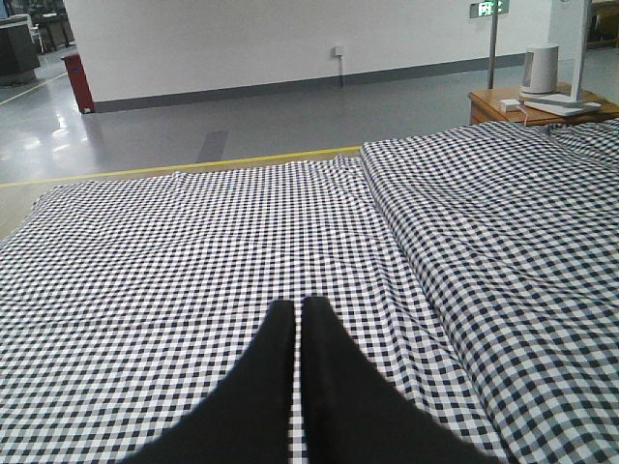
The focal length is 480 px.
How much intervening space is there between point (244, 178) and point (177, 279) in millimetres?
527

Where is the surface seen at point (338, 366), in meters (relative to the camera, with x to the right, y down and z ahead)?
(0.007, 0.027, 0.085)

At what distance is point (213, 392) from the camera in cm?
7.6

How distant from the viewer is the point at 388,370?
69.5 cm

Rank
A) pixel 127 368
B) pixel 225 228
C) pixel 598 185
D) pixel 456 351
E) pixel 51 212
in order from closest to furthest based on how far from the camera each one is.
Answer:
pixel 456 351 → pixel 127 368 → pixel 598 185 → pixel 225 228 → pixel 51 212

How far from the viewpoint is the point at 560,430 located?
1.654 ft

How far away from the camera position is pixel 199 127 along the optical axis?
3885mm

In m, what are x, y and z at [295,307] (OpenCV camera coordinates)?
(-0.004, 0.168, 0.834)

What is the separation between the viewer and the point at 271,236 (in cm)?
108.9

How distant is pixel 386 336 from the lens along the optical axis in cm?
75.6

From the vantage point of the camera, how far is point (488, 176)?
3.590 ft

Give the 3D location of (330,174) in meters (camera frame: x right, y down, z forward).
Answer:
(0.094, -0.106, 1.391)

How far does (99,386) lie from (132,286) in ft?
0.87

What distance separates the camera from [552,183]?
3.283 ft

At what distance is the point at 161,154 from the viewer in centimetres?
337.0

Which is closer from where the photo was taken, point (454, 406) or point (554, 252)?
point (454, 406)

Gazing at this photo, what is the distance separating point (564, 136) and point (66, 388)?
4.352 feet

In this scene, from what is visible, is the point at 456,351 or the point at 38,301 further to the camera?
the point at 38,301

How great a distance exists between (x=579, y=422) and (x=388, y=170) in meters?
0.80

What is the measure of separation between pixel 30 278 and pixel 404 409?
1152 millimetres

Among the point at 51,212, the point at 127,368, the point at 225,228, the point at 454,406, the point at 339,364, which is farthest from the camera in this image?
the point at 51,212

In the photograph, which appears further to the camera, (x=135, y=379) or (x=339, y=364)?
(x=135, y=379)

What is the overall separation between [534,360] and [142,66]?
457.3 cm
